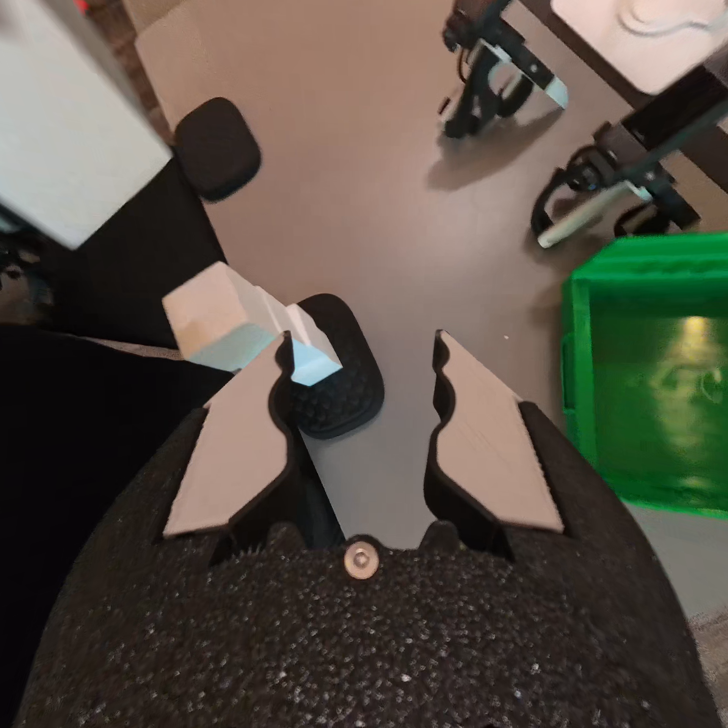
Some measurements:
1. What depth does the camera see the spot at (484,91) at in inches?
It's 14.6 inches away.
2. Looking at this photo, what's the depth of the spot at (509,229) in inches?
The depth is 15.2 inches.
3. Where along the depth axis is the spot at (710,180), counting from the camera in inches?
Close to 13.6 inches.
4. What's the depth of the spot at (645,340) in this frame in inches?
About 12.9 inches.
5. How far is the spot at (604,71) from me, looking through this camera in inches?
Estimated at 15.6 inches.
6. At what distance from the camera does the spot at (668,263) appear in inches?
I'd estimate 10.8 inches.
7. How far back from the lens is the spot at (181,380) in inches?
That's 13.4 inches.
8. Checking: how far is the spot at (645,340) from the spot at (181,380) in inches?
The distance is about 20.0 inches.
